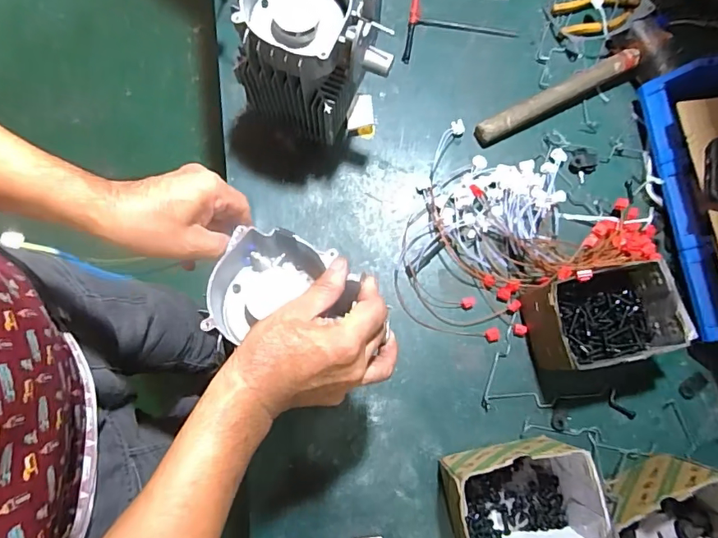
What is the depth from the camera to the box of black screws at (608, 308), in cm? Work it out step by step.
Edge pixels: (527, 338), (681, 299)
Physical span across the line of sight ~ 18.8 cm
Apparent span = sqrt((681 - 527)**2 + (338 - 299)**2) = 159 px
Focal length ~ 480 px
Distance = focal length * physical span / apparent span = 480 * 18.8 / 159 = 56.8 cm
